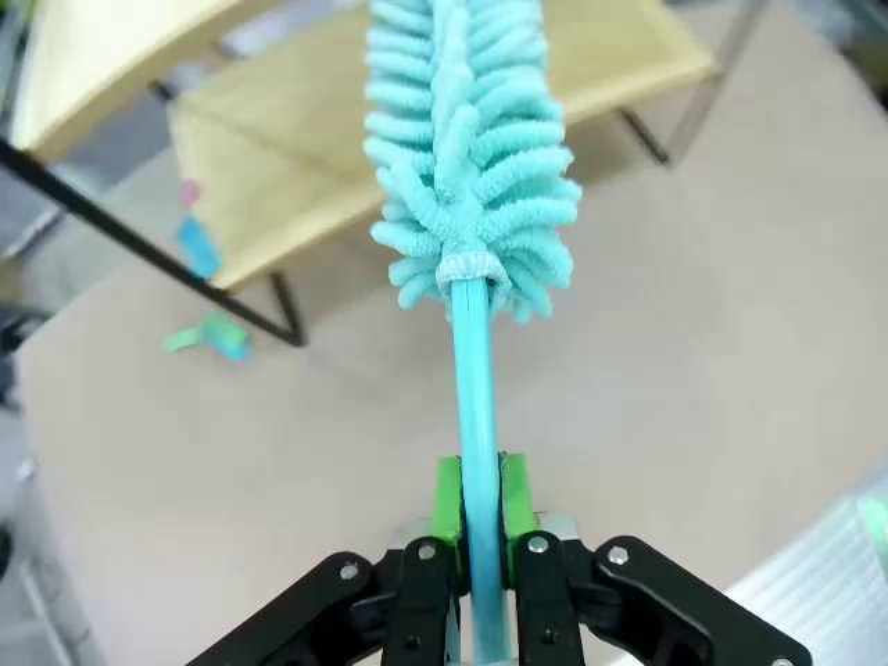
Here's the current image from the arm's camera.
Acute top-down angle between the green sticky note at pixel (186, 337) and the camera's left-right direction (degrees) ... 12°
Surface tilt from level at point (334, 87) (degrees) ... 1°
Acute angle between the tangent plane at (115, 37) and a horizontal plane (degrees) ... 1°
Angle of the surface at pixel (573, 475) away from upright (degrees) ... 90°
